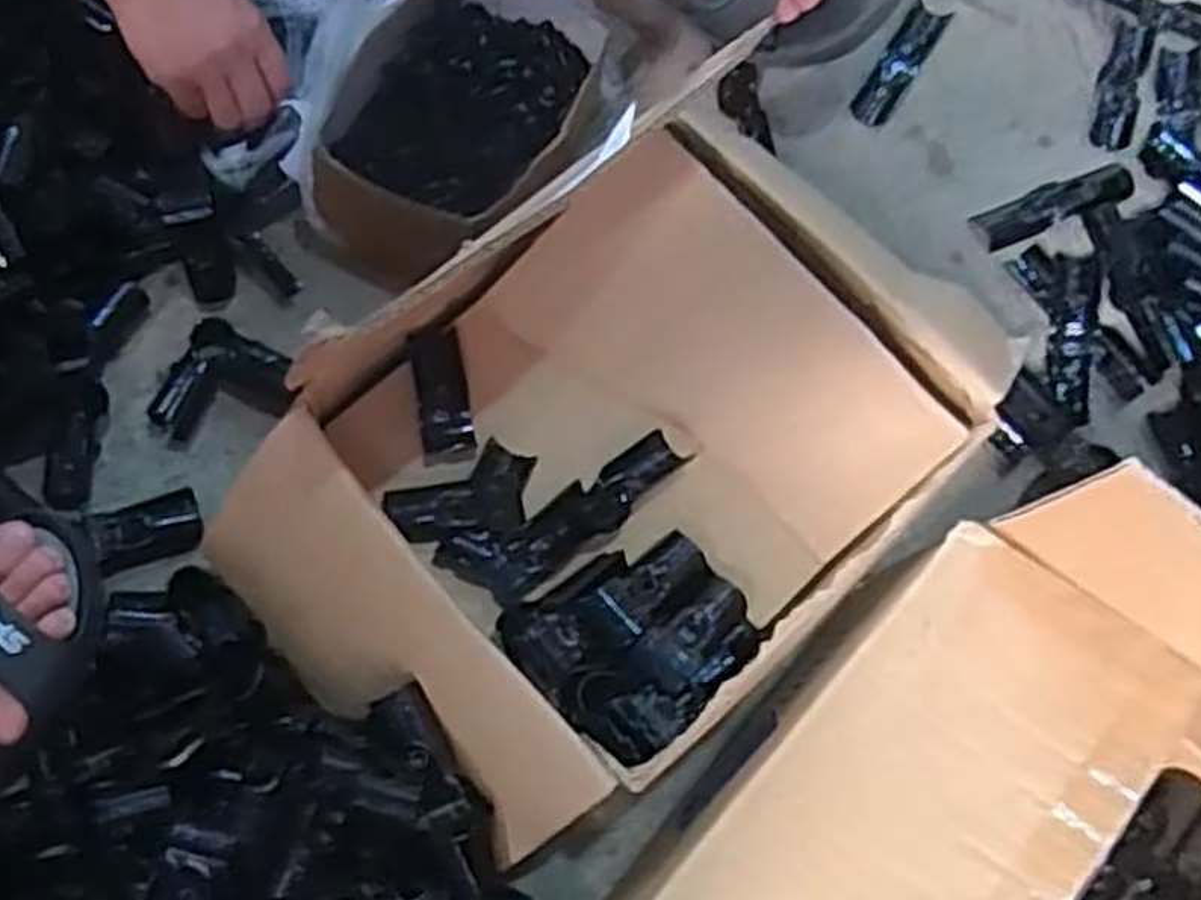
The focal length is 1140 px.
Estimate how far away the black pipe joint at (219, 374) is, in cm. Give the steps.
Edge pixels: (239, 330), (171, 446)
Real size ≈ 9.1 cm
Size in pixels = √((239 - 171)² + (446 - 330)²) = 134 px
Distance from the camera = focal length · real size / size in pixels = 1140 · 9.1 / 134 = 77.4 cm
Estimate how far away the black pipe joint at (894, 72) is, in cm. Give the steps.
Edge pixels: (934, 10), (861, 125)
Real size ≈ 10.9 cm
Size in pixels = √((934 - 861)² + (125 - 10)²) = 136 px
Distance from the camera = focal length · real size / size in pixels = 1140 · 10.9 / 136 = 91.4 cm
